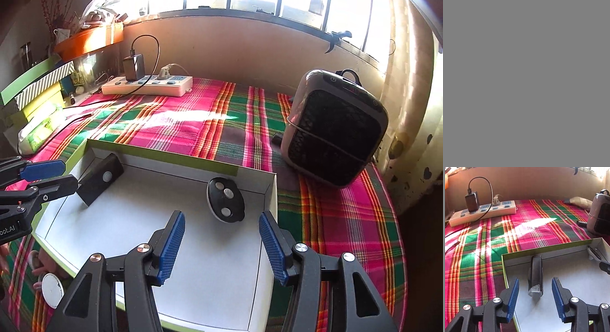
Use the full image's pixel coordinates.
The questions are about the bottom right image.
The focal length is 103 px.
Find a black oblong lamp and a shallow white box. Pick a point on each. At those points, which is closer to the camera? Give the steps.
Black oblong lamp: pixel (536, 274), depth ≈ 15.3 cm
Shallow white box: pixel (568, 282), depth ≈ 17.6 cm
Comparison: 15.3 < 17.6
Answer: black oblong lamp
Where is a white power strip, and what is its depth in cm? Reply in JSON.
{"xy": [497, 212], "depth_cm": 30.5}
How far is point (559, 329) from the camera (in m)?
0.121
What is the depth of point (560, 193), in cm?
49.1
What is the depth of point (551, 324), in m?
0.127
